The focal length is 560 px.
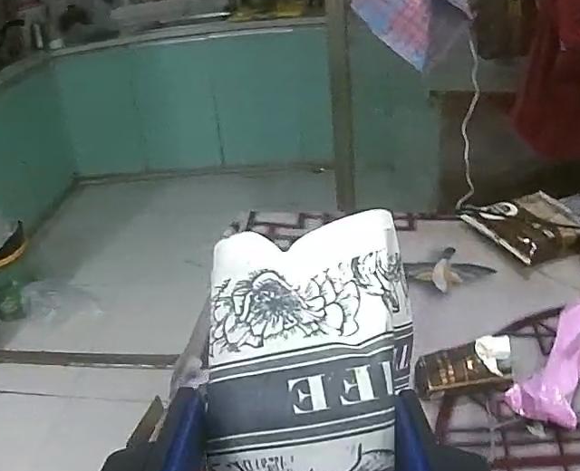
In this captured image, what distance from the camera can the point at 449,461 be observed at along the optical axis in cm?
8.9

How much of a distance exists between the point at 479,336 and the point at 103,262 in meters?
1.894

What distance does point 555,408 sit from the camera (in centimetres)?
41.2

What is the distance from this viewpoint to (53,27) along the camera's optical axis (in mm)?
2741

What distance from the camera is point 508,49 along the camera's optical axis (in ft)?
3.390

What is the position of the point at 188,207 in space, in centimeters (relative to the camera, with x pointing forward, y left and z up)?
(252.4, 46.6, 12.8)

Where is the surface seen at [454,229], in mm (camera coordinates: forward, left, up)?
(729, -221, 9)

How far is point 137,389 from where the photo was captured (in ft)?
5.036

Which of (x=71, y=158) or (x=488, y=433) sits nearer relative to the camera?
(x=488, y=433)

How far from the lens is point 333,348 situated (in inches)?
4.18

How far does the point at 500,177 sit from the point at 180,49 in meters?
1.800

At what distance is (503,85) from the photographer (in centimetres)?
110.9

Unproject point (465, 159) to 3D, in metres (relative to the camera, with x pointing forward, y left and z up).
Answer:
(1.201, -0.392, 0.173)

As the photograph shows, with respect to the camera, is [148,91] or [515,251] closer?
[515,251]

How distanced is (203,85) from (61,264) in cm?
107.8

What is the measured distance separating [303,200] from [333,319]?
236.4 centimetres

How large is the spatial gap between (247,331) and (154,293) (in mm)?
1909

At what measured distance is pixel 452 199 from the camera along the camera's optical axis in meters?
1.302

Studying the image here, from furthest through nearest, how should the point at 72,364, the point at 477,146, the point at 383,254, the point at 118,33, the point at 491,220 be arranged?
1. the point at 118,33
2. the point at 72,364
3. the point at 477,146
4. the point at 491,220
5. the point at 383,254

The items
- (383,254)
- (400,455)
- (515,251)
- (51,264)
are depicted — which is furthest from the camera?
(51,264)

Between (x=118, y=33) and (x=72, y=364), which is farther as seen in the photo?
(x=118, y=33)

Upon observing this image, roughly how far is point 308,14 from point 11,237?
166.2 centimetres

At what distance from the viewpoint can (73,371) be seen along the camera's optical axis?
1.612m
